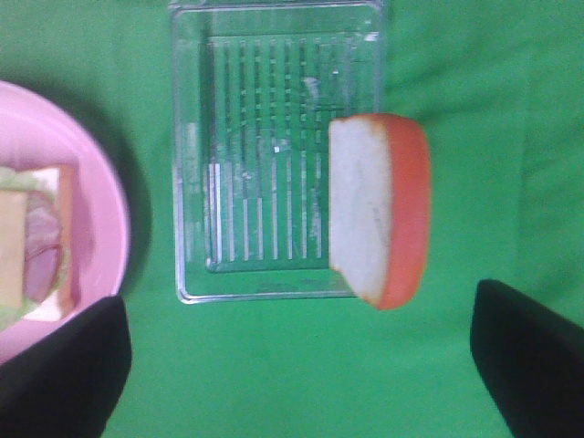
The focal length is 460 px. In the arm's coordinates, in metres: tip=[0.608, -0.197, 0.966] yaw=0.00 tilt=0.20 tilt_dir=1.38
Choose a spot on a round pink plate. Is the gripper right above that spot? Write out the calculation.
Round pink plate: pixel (39, 136)
Going straight down, the gripper lands at: (273, 193)
Offset right in the image ~ -0.168 m
Offset up in the image ~ 0.039 m
Image right, in the arm's axes = (cos(yaw), sin(yaw)) = (cos(0.00), sin(0.00)) = (1.000, 0.000)
Image up, in the arm's axes = (-sin(yaw), cos(yaw)) = (0.000, 1.000)
Move = offset right * image right + offset up * image up = -0.168 * (1.000, 0.000) + 0.039 * (0.000, 1.000) = (-0.168, 0.039) m
New position = tip + move = (0.608, -0.197) + (-0.168, 0.039) = (0.440, -0.158) m
Distance to move = sqrt((-0.168)**2 + 0.039**2) = 0.172 m
Lined up (within 0.02 m)? 0.172 >= 0.02, so no
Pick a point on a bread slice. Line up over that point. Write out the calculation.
Bread slice: pixel (380, 154)
Going straight down, the gripper lands at: (273, 193)
Offset right in the image ~ 0.049 m
Offset up in the image ~ 0.037 m
Image right, in the arm's axes = (cos(yaw), sin(yaw)) = (cos(0.00), sin(0.00)) = (1.000, 0.000)
Image up, in the arm's axes = (-sin(yaw), cos(yaw)) = (0.000, 1.000)
Move = offset right * image right + offset up * image up = 0.049 * (1.000, 0.000) + 0.037 * (0.000, 1.000) = (0.049, 0.037) m
New position = tip + move = (0.608, -0.197) + (0.049, 0.037) = (0.657, -0.160) m
Distance to move = sqrt(0.049**2 + 0.037**2) = 0.061 m
Lined up before the move (within 0.02 m)? 0.061 >= 0.02, so no
